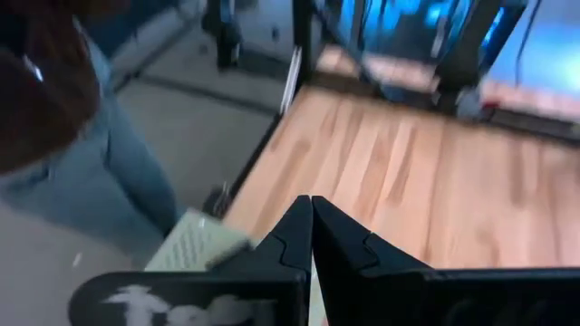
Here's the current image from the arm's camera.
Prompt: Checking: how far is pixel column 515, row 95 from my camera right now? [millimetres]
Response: Approximately 735 mm

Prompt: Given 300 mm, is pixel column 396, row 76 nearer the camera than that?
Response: No

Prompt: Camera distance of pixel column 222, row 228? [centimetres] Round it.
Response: Approximately 41 cm

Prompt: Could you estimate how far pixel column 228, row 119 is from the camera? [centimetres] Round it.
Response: Approximately 190 cm

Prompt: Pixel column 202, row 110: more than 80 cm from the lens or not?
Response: Yes

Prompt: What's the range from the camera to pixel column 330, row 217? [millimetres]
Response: Approximately 88 mm

